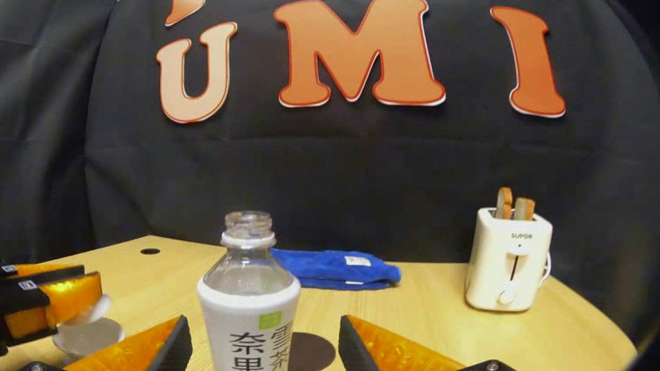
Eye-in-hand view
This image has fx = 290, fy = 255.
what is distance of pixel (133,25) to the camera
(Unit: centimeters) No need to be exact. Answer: 60 cm
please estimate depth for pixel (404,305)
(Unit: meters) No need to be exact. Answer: 0.40 m
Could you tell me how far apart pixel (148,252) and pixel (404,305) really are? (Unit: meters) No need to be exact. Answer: 0.59 m
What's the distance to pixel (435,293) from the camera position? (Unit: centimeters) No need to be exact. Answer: 43 cm
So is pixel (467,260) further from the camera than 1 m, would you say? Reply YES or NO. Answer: NO
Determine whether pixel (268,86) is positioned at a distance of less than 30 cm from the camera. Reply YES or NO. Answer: NO
